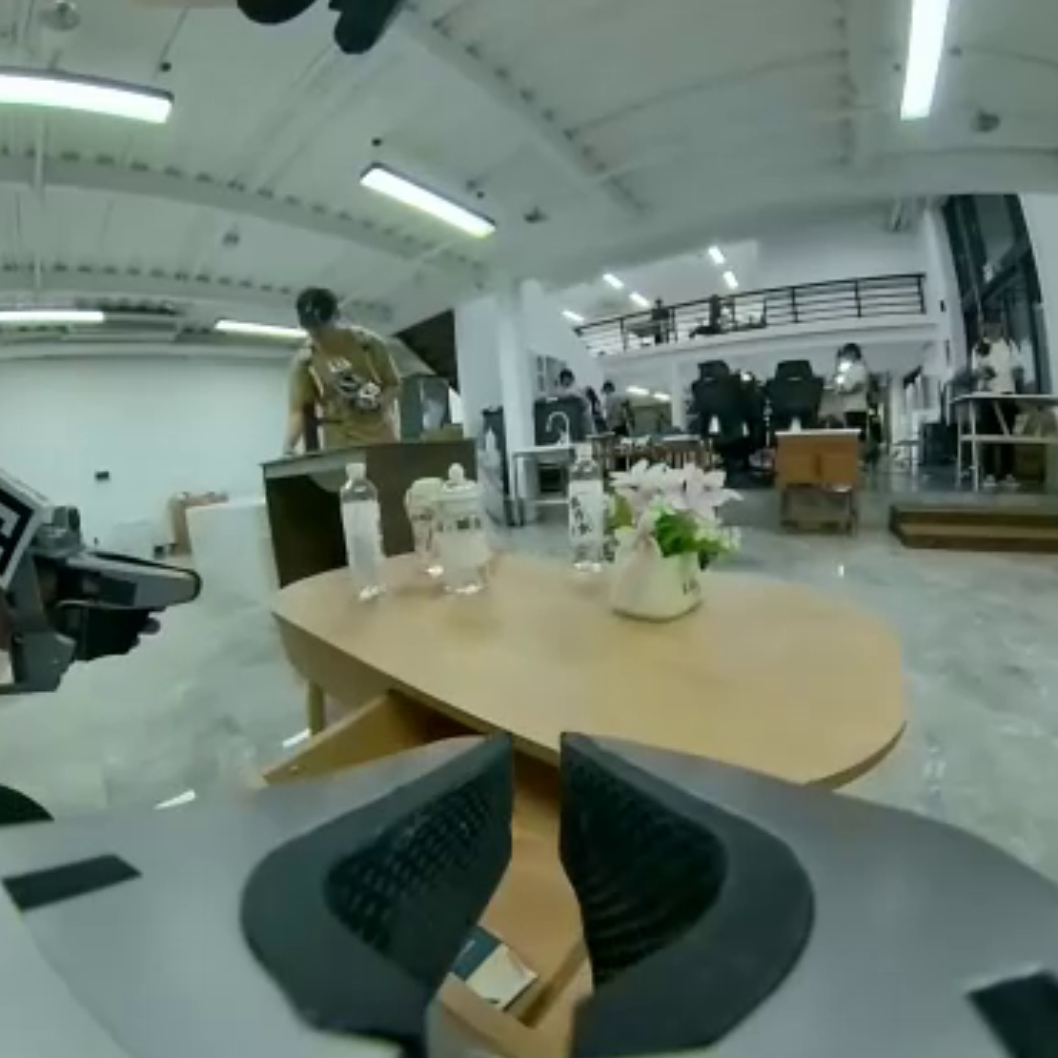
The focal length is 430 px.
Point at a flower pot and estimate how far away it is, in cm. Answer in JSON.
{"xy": [653, 584], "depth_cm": 51.6}
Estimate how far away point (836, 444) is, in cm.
263.8
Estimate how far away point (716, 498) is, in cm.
50.6
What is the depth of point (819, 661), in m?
0.364
